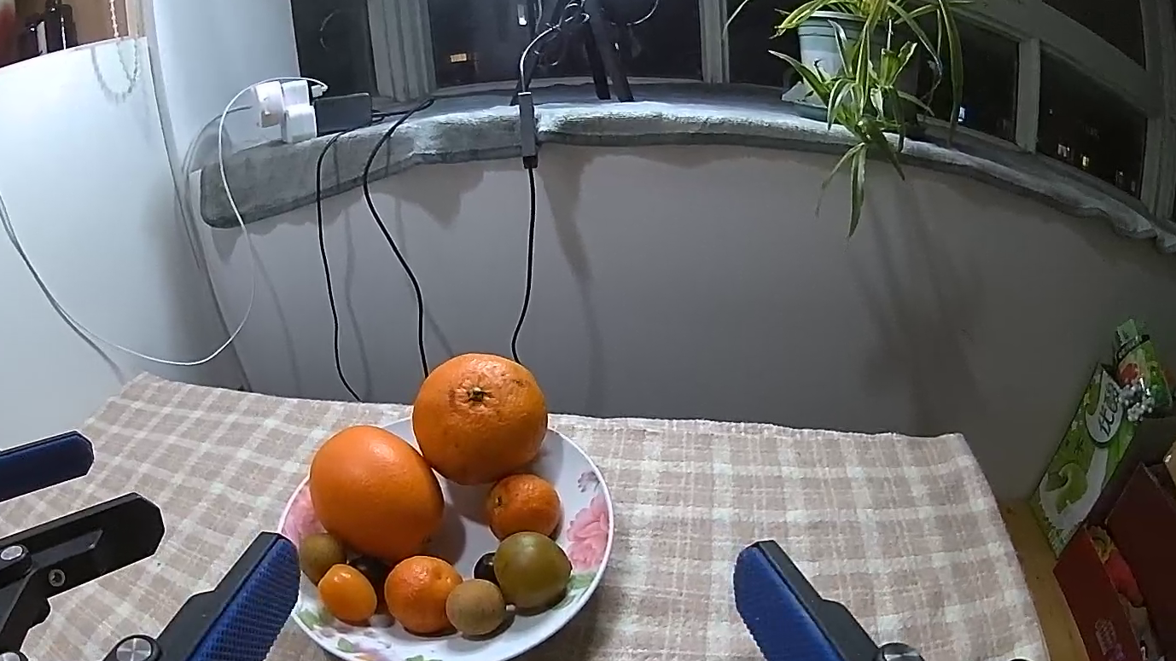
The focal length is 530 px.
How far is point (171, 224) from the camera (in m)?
0.533
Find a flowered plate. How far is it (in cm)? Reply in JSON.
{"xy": [383, 648], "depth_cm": 20.6}
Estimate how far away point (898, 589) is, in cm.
21.5
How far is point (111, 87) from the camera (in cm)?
38.9
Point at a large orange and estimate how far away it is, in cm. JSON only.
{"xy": [478, 409], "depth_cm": 26.1}
